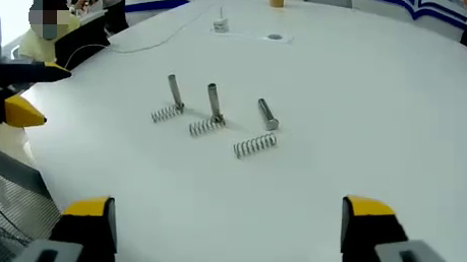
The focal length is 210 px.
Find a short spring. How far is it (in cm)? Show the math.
Pixel: (247, 147)
Edge pixels: (235, 152), (275, 136)
Span in the image = sqrt((275 - 235)^2 + (152 - 136)^2) = 43 px
True span: about 5.4 cm
Depth = focal length * true span / span in the image = 210 * 5.4 / 43 = 26.4 cm
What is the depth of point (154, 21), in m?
0.880
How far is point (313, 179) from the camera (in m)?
0.212
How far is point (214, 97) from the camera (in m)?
0.283
